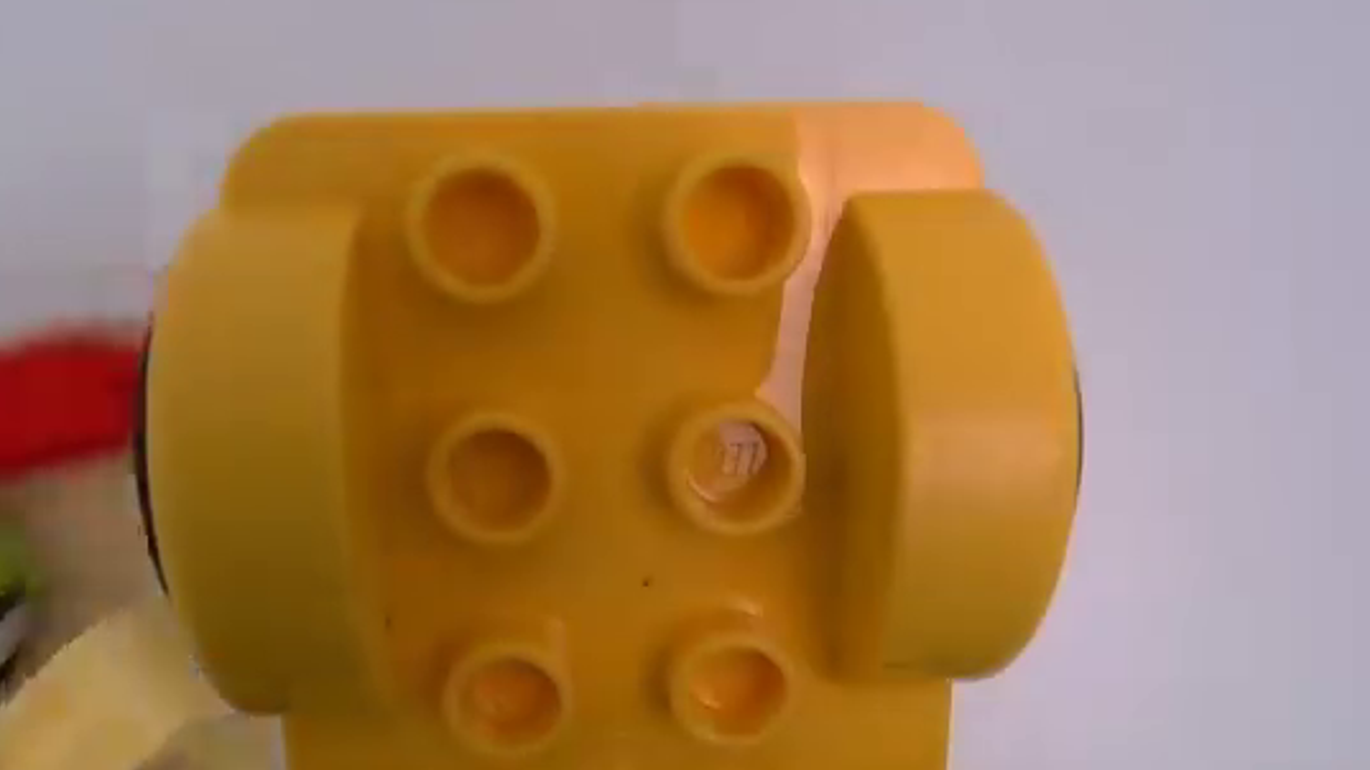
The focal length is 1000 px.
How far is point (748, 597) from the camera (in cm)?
7.5
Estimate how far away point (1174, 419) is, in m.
0.25
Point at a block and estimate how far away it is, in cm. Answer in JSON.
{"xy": [611, 745], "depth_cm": 7.8}
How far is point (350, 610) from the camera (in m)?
0.07
